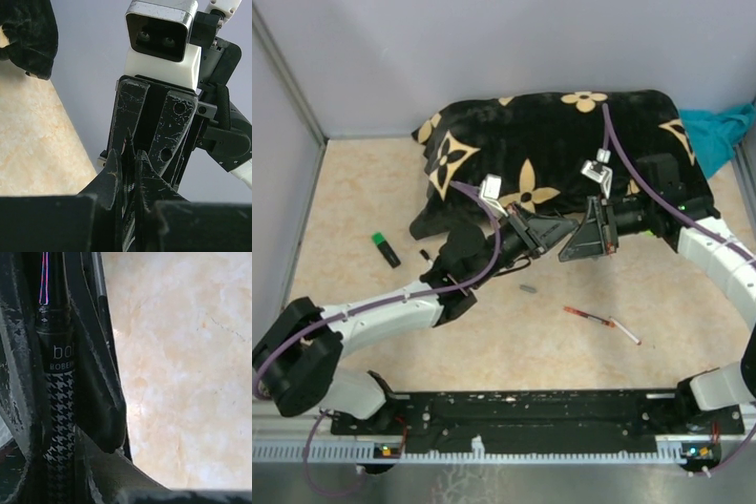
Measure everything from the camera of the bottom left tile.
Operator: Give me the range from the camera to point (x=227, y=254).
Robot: 41.8 centimetres.
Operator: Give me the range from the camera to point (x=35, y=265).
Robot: 9.6 centimetres.
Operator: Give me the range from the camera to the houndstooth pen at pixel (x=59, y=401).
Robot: 8.7 centimetres.
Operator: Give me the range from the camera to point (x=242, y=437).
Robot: 35.9 centimetres.
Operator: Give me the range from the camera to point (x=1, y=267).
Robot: 8.7 centimetres.
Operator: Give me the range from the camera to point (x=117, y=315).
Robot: 51.8 centimetres.
